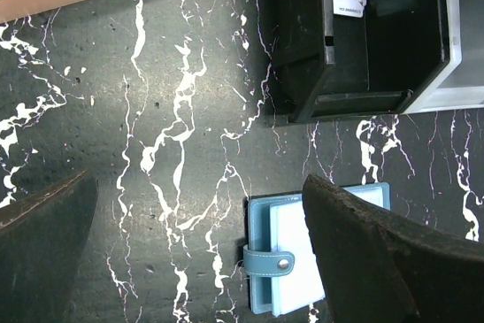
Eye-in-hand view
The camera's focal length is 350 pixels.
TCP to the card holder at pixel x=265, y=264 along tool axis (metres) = 0.023
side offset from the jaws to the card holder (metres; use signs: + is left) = -0.053
